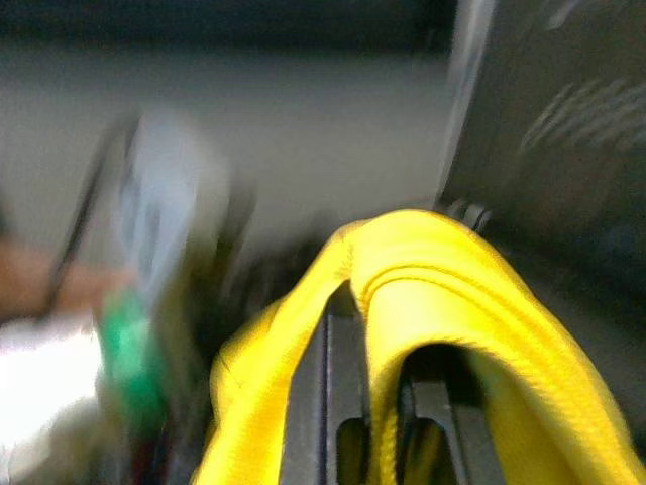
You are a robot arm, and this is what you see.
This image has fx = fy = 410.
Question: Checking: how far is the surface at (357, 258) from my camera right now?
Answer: 0.100 m

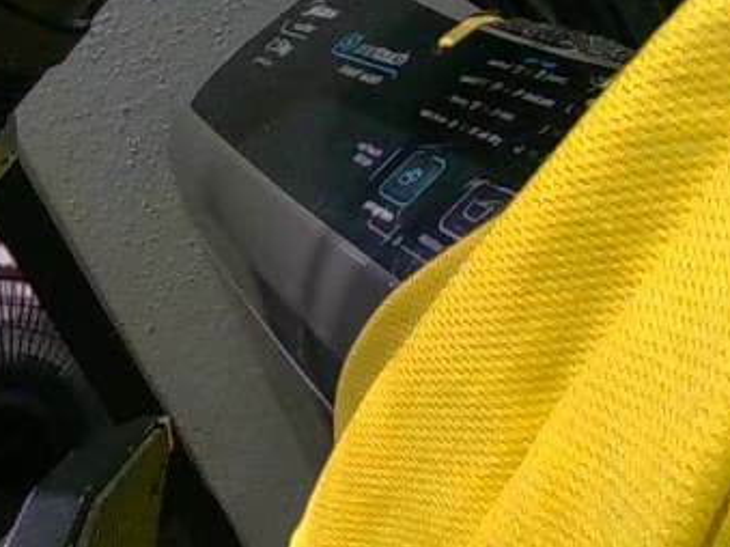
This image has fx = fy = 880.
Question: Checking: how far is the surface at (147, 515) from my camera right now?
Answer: 0.097 m

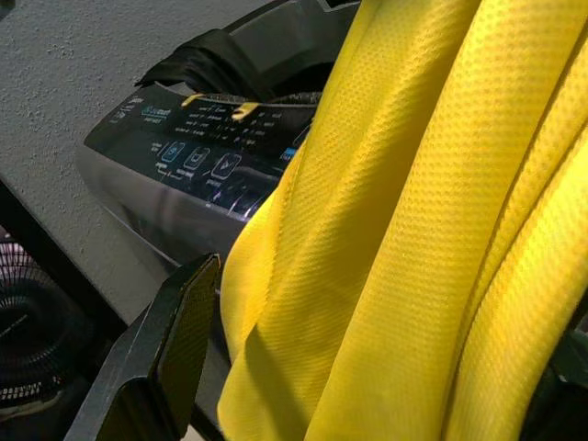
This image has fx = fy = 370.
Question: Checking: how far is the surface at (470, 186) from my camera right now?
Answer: 0.067 m

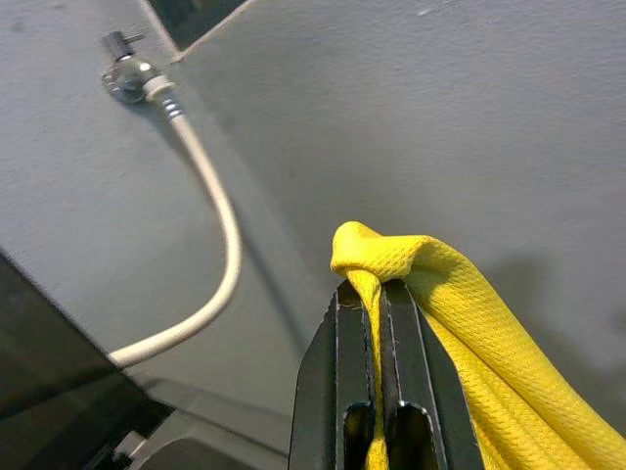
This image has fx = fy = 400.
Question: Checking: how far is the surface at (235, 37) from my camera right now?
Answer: 0.520 m

